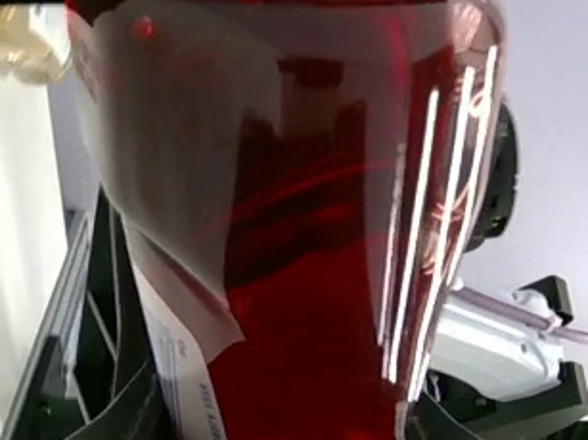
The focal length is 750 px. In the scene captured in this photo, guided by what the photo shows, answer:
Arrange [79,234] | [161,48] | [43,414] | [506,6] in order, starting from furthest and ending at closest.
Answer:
[79,234] > [506,6] > [43,414] > [161,48]

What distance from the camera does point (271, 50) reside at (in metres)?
0.081

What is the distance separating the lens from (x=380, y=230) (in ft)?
0.287

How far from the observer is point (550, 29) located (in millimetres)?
785

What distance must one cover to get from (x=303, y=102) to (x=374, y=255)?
0.020 metres

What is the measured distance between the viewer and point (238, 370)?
93 millimetres

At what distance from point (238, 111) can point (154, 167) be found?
12mm

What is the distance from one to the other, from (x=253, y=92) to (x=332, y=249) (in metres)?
0.020

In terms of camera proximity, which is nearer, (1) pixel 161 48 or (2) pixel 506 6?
(1) pixel 161 48

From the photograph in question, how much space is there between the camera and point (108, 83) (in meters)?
0.086

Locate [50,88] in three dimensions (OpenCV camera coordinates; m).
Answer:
(-0.243, -0.130, 0.757)

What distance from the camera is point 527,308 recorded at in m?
0.466

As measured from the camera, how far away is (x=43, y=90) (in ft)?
2.260

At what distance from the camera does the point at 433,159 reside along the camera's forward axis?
0.088 metres

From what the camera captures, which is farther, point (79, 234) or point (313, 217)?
point (79, 234)

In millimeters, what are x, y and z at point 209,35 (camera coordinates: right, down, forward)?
(-9, -20, 81)

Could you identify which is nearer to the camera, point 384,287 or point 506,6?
point 384,287

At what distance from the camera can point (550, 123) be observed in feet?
2.722

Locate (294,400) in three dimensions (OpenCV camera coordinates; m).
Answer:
(0.000, 0.023, 0.094)

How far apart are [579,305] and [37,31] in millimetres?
732

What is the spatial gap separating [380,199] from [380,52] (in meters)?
0.016

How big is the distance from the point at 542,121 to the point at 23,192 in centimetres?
54.5

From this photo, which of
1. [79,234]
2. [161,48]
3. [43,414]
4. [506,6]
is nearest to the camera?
[161,48]
